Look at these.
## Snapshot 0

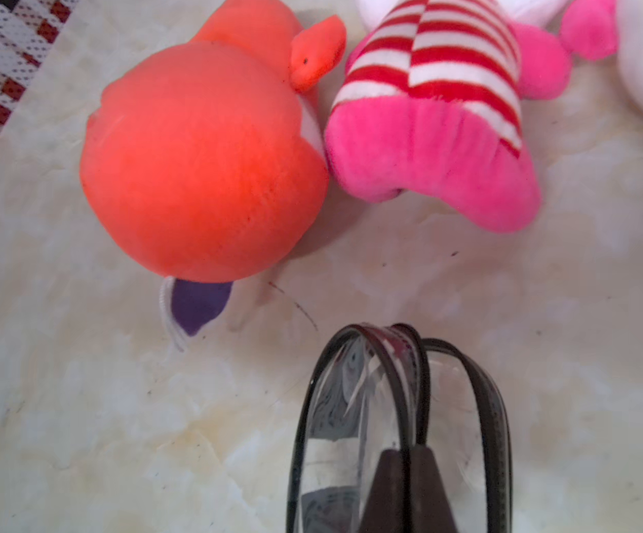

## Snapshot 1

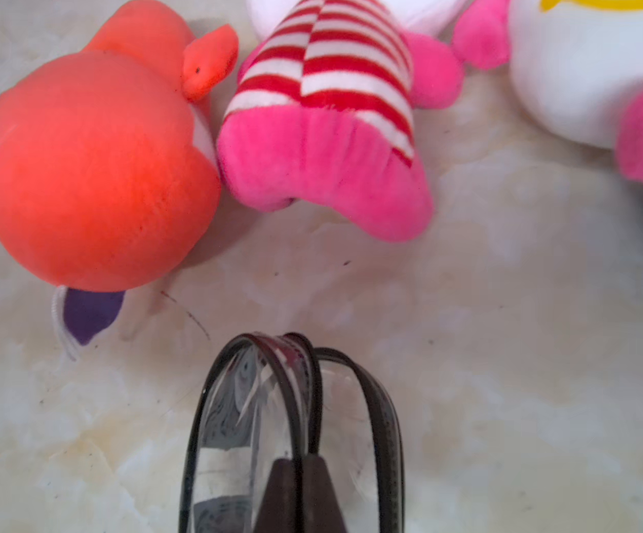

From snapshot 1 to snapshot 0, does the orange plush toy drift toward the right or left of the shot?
right

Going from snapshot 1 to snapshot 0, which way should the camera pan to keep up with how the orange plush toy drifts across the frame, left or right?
right

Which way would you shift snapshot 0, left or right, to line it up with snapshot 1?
left

